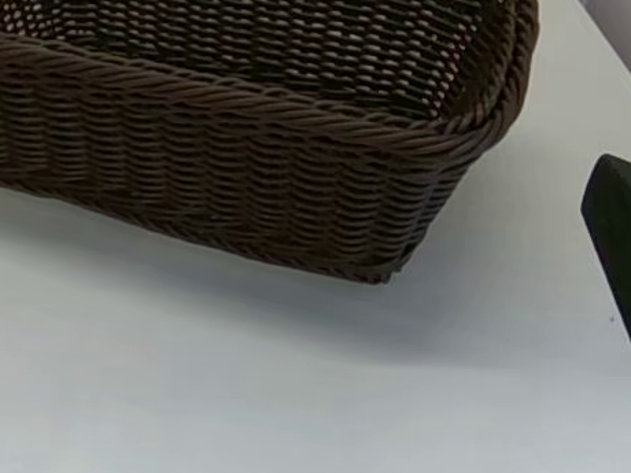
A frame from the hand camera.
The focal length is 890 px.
The surface at x=427, y=361 lies at roughly 366 mm from the camera.
The camera's distance to the surface at x=585, y=458 comes out to 338 mm.
The 3D distance between the surface at x=401, y=226 and the surface at x=376, y=240 comes to 14 mm.
Of the surface at x=7, y=167 and the surface at x=61, y=381, the lower depth value goes to the surface at x=61, y=381.
The z-distance from the camera to the surface at x=401, y=226 is 361 mm.
The vector from the surface at x=7, y=167 to the surface at x=61, y=381 has a length of 130 mm.
The camera is separated from the surface at x=180, y=146 by 363 mm.
